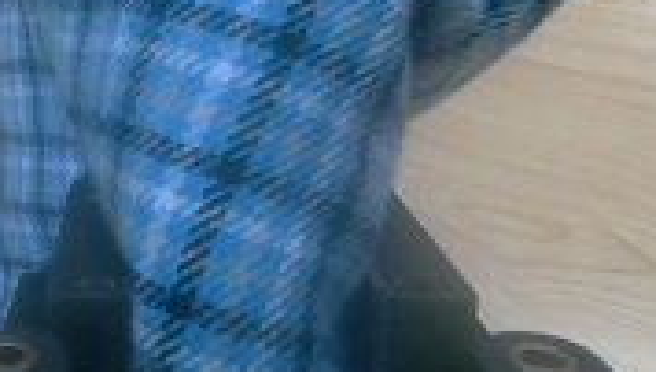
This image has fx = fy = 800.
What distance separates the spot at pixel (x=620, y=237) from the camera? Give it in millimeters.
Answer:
273
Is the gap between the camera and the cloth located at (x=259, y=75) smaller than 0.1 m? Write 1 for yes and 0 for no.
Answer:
1
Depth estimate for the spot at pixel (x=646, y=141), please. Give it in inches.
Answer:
11.4
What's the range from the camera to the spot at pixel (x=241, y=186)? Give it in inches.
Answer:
2.8
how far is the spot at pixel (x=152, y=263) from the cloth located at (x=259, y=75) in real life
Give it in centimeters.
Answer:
1.9
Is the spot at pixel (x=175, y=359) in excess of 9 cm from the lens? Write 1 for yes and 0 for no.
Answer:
0
